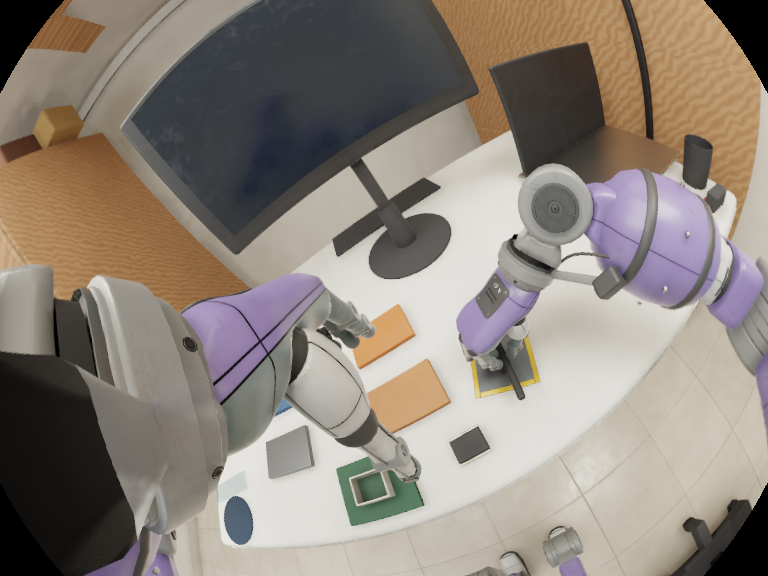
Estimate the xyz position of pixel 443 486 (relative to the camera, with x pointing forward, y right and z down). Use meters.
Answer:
(0.282, 0.083, 0.277)

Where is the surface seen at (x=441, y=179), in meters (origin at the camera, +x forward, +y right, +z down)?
(0.807, 0.194, -0.365)

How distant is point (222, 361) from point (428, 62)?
0.592 m

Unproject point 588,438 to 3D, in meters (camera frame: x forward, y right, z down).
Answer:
(0.655, 0.785, 0.578)

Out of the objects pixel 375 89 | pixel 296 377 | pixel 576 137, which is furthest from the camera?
pixel 576 137

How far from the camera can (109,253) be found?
2.295ft

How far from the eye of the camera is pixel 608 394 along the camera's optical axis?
0.237m

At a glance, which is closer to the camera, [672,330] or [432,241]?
[672,330]

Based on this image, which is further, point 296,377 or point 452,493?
point 452,493

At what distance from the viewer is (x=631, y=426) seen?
1.857 ft

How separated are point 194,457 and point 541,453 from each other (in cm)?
37.2

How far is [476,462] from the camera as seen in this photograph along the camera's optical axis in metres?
0.284

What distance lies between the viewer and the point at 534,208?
178 millimetres

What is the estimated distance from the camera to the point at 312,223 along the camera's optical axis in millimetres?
1863

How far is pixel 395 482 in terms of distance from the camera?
309 mm

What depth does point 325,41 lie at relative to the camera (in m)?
0.313

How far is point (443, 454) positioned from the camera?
1.032 ft

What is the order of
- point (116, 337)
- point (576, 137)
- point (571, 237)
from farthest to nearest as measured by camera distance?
point (576, 137)
point (571, 237)
point (116, 337)

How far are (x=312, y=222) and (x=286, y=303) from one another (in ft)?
6.247

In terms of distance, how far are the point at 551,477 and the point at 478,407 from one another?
793 mm

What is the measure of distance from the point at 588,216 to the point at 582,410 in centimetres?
26.2

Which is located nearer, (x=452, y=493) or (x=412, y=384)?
(x=452, y=493)

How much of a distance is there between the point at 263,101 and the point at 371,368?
1.798 feet
